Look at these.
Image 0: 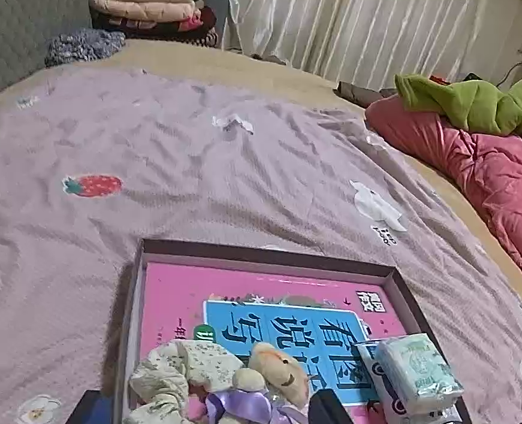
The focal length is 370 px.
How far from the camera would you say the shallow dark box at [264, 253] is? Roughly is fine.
Looks like 39 cm.

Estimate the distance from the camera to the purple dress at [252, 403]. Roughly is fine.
Roughly 21 cm.

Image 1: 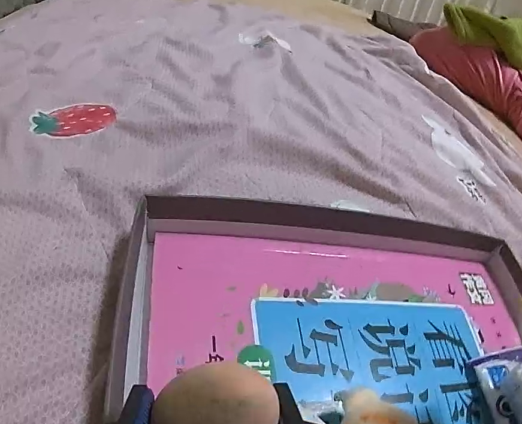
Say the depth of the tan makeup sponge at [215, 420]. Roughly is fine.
8 cm.

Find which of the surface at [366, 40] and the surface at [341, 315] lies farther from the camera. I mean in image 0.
Farther: the surface at [366, 40]

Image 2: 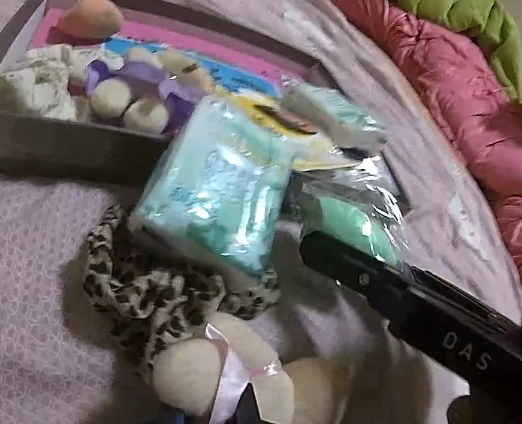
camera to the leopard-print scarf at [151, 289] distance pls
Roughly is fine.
12 cm or so.

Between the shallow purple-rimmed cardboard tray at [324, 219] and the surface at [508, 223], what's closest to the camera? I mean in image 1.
The shallow purple-rimmed cardboard tray at [324, 219], it seems.

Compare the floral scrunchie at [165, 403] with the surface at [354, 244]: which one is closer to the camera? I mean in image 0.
The closer one is the floral scrunchie at [165, 403].

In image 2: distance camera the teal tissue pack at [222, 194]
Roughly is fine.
It's roughly 13 cm from the lens.

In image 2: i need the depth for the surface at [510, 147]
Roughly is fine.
I'd estimate 72 cm.

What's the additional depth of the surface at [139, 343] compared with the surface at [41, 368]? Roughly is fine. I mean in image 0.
Looks like 5 cm.

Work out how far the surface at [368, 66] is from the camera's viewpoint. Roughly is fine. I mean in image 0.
It's 272 cm away.

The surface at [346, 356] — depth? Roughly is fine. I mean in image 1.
That's 19 cm.

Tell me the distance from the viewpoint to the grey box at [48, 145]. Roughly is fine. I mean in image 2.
Roughly 15 cm.

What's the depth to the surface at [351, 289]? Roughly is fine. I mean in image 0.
Roughly 42 cm from the viewpoint.

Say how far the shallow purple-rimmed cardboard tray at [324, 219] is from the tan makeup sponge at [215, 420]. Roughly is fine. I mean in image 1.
18 cm or so.

